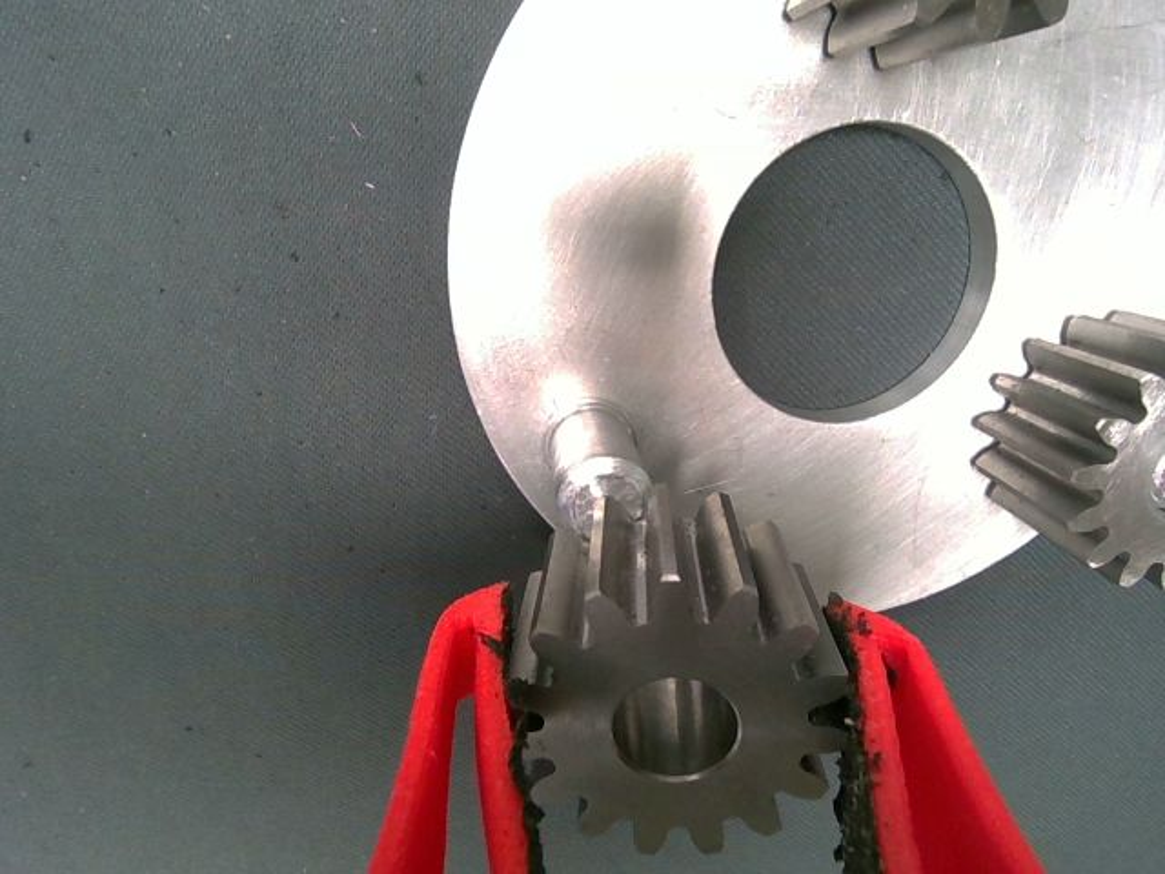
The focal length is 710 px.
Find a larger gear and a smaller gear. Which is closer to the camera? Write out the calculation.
Larger gear: at (674, 660), depth ≈ 7.8 cm
Smaller gear: at (1074, 463), depth ≈ 11.3 cm
Depths: 7.8 < 11.3
Closer to the camera: larger gear
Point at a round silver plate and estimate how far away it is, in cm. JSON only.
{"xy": [628, 119], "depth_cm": 10.9}
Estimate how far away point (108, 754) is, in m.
0.151
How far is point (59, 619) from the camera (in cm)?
13.8
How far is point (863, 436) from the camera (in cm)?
13.5
